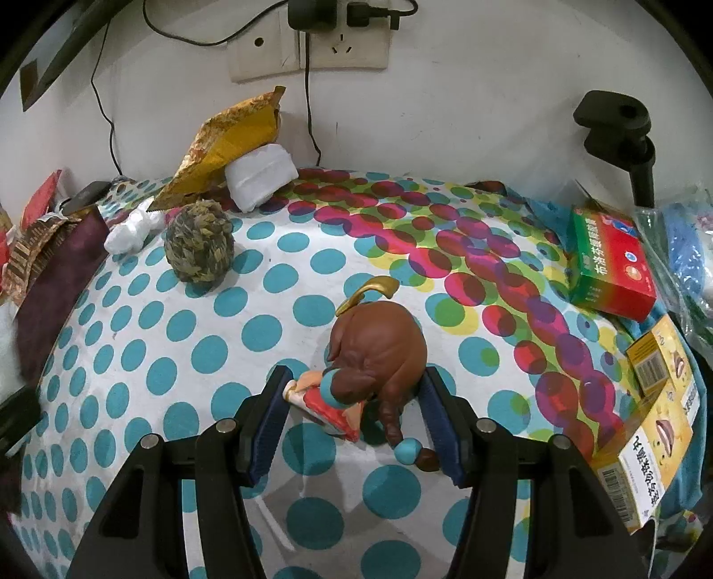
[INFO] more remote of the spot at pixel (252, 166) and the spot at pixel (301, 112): the spot at pixel (301, 112)
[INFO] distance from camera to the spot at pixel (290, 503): 3.6 inches
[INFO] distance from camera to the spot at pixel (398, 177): 10.5 inches
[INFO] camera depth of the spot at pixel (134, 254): 7.9 inches
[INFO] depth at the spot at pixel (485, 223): 8.4 inches
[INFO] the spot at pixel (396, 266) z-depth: 7.0 inches
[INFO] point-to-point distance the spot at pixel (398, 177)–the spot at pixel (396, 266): 5.5 inches
